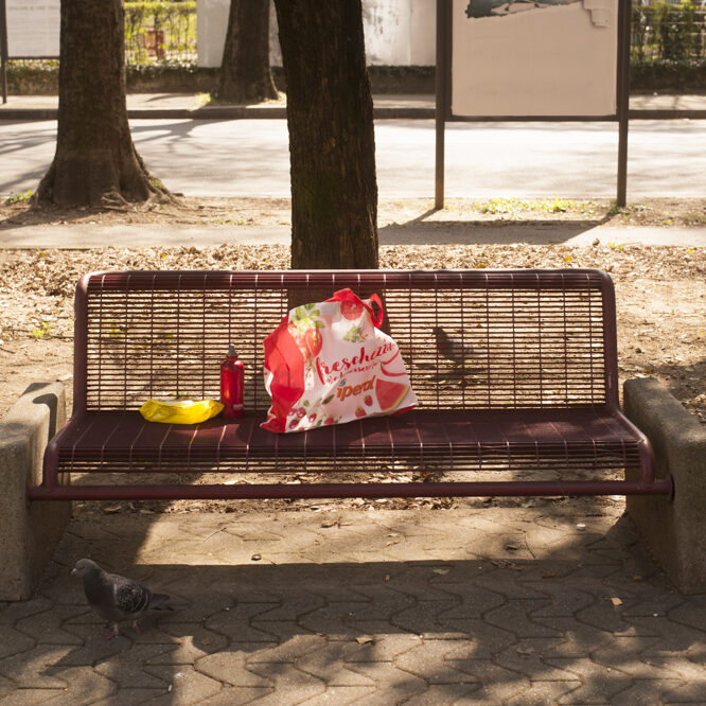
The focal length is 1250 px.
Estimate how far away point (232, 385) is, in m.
4.762
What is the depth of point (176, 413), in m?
4.711
